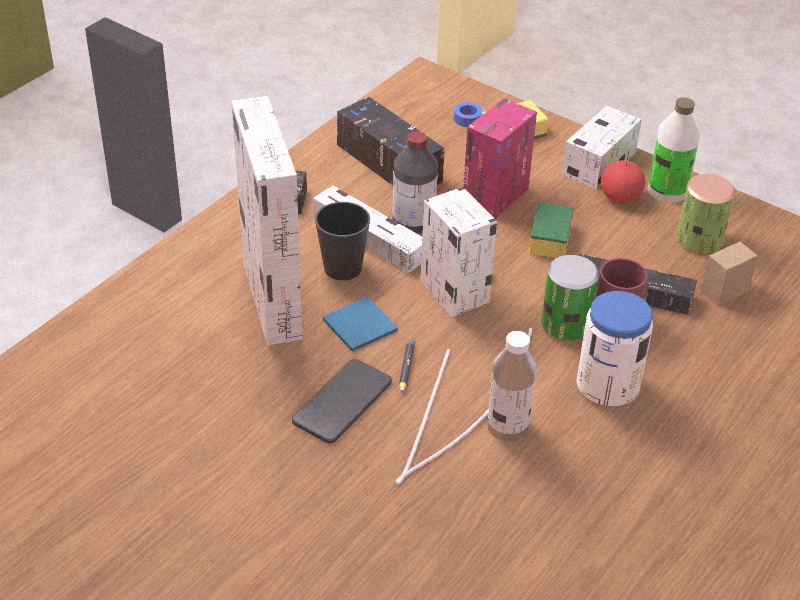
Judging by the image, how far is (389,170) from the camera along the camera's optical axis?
221.0 centimetres

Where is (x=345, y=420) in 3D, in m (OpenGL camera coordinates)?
(-0.075, -0.165, -1.819)

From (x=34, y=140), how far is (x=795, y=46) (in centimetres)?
245.1

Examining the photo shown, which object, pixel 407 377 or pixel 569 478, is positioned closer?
pixel 569 478

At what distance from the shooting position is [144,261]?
2066 mm

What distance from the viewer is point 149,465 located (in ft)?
5.78

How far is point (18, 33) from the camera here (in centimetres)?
398.6

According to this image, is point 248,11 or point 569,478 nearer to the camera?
point 569,478

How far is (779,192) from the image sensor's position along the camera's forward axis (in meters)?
3.79

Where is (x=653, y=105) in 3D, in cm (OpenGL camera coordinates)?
(78.3, 60.1, -410.2)

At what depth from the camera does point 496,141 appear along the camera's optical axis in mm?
2063

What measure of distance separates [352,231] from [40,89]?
92.22 inches

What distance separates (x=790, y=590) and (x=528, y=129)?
84.0 centimetres

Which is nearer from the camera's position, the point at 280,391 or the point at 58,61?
the point at 280,391

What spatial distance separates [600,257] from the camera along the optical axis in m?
2.10

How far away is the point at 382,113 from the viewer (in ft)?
7.39

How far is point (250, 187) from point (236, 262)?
0.903ft
